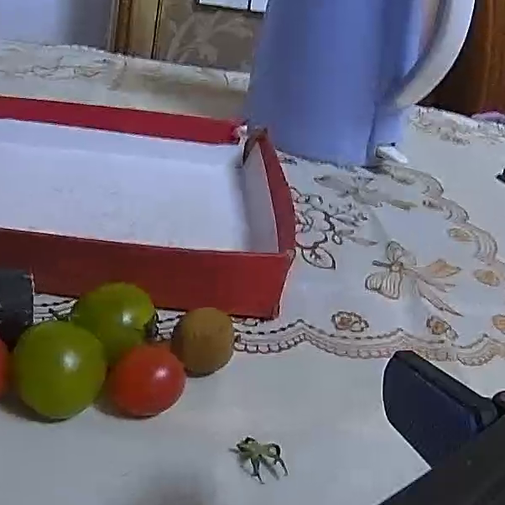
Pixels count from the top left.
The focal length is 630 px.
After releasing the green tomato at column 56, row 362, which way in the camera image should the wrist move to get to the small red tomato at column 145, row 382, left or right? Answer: Right.
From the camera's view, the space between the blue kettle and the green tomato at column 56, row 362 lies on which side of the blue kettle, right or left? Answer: Left.
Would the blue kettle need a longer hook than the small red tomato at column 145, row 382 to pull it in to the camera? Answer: Yes.
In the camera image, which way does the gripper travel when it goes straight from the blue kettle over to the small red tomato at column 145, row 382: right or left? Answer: Left.
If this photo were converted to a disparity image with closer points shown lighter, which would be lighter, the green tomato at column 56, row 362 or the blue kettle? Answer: The green tomato.
